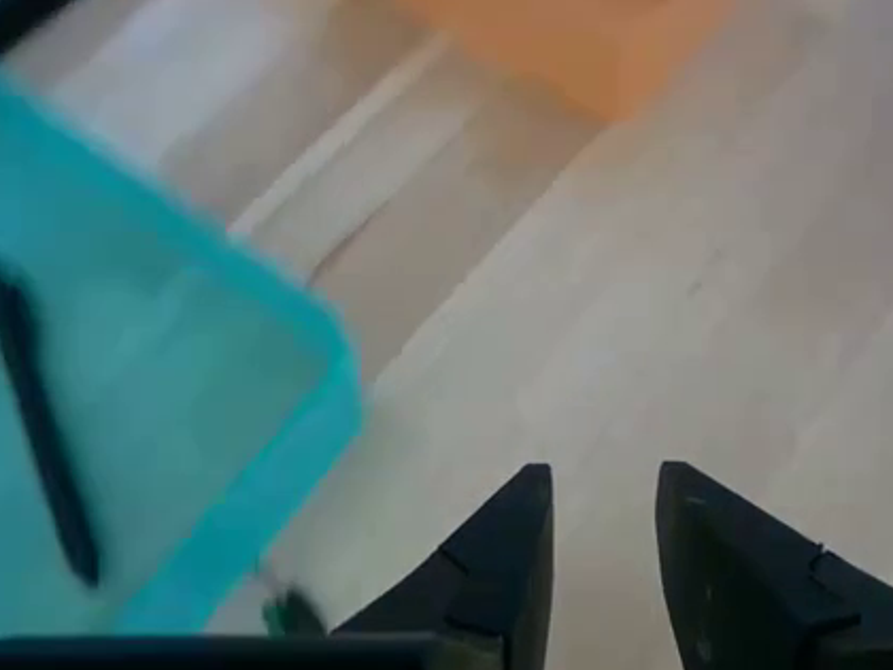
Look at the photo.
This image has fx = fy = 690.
How far forward along the gripper's axis does the teal bin near (105, 398) sit relative to the gripper's fingertips in mm? -> 150 millimetres
how far forward must the claw go to be level with the black pen near (41, 420)
[mm] -> 140 millimetres
How far left/right must the TCP travel to sit in line with the teal bin near (105, 398) in mm? -> 178 millimetres left
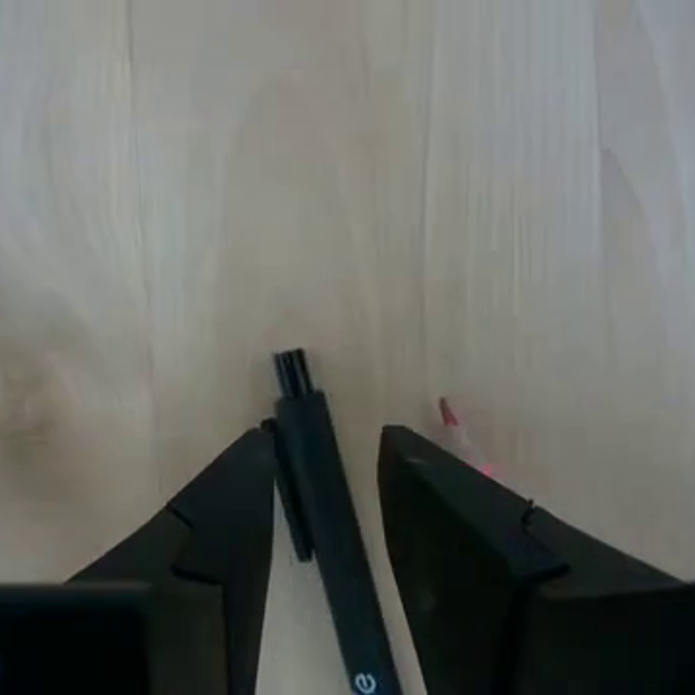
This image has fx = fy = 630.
How far forward along the gripper's axis does the slim black pen near (321, 512) sit relative to the gripper's fingertips in mm? -> 10 millimetres
